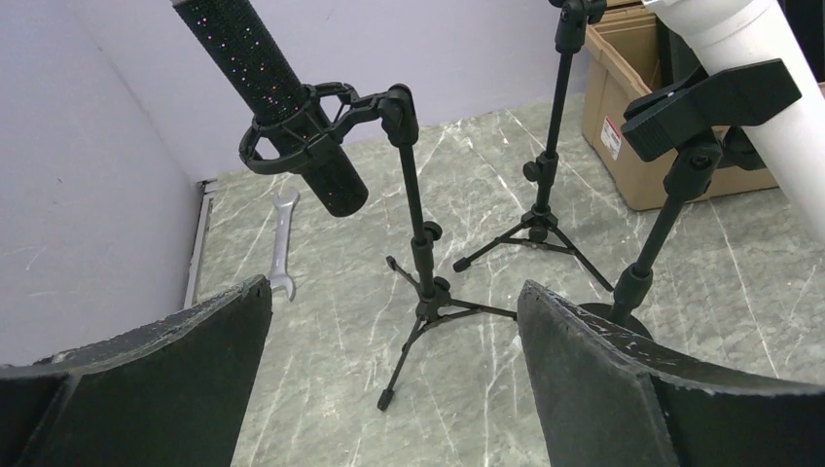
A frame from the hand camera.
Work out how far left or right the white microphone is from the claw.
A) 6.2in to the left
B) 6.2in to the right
B)

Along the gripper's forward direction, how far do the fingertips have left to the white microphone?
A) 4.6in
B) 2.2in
A)

